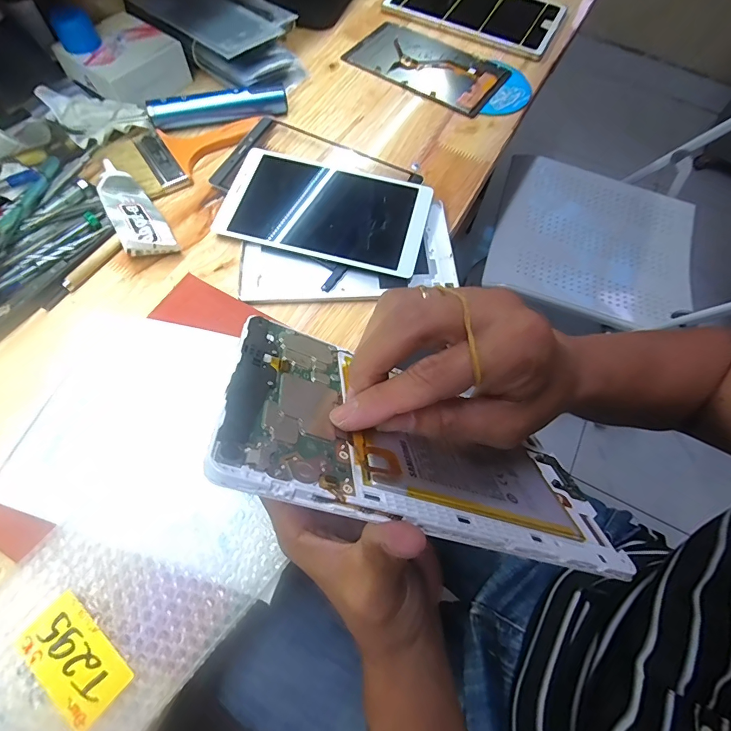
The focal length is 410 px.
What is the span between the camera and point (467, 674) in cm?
38.2

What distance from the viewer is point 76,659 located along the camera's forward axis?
0.829 feet

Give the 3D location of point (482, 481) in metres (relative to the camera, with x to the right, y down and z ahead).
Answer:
(0.056, 0.055, 0.197)

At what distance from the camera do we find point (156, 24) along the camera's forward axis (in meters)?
0.468

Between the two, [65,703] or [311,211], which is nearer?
[65,703]

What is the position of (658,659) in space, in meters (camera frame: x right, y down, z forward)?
(0.175, 0.176, 0.246)

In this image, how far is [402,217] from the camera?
421 mm

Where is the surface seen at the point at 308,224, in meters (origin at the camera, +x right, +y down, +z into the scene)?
(-0.057, -0.141, 0.413)

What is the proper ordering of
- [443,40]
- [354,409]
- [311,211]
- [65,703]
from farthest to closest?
[443,40] > [311,211] > [65,703] > [354,409]

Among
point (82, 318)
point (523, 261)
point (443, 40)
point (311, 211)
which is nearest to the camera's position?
point (82, 318)

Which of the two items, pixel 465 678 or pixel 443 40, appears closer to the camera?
pixel 465 678

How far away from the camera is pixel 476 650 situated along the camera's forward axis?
38.9 cm

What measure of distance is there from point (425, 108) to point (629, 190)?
0.577 m

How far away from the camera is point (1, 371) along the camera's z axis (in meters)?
0.346

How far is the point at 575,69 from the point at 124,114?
64.87 inches

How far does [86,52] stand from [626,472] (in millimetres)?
1230

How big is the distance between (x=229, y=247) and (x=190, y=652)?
1.093ft

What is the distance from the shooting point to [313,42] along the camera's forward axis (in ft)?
1.842

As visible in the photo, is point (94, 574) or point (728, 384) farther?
point (728, 384)

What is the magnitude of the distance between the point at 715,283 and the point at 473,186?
1231mm

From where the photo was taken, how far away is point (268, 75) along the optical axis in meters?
0.479

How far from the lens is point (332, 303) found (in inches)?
15.28

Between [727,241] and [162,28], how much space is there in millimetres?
1562
